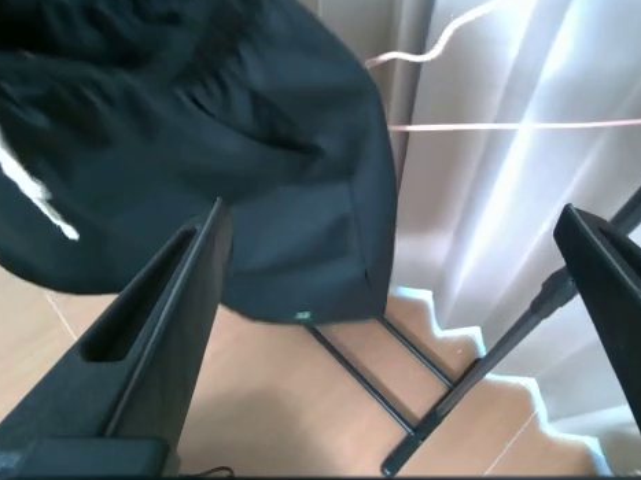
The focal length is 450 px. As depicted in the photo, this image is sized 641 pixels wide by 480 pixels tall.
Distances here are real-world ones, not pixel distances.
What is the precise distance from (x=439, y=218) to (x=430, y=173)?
153mm

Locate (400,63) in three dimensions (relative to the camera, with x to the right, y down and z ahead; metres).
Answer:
(0.135, -0.296, 0.733)

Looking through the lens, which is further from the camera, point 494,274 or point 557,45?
point 494,274

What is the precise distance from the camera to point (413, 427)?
1.12m

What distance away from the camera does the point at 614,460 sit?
3.228 ft

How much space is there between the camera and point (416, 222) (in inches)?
39.79

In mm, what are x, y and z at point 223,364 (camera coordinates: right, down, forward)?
(-264, 342, 1238)

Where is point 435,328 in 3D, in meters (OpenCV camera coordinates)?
(0.337, 0.259, 1.259)

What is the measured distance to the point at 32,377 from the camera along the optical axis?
122.8cm

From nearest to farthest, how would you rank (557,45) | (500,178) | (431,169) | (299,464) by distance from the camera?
1. (557,45)
2. (500,178)
3. (431,169)
4. (299,464)

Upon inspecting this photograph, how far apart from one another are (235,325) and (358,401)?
41.0 centimetres

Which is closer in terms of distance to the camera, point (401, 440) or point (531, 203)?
point (531, 203)

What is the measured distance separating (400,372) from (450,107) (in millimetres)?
767

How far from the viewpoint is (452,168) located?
32.68 inches

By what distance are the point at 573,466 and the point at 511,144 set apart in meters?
0.92

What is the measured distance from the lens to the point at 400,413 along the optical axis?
1141mm

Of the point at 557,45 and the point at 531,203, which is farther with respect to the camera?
the point at 531,203

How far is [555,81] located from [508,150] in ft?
0.43

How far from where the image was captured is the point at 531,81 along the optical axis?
1.780ft

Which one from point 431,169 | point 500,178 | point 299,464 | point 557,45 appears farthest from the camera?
point 299,464

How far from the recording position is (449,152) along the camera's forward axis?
2.611ft

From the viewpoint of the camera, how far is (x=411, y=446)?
1.08 m

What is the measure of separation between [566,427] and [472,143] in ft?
2.54
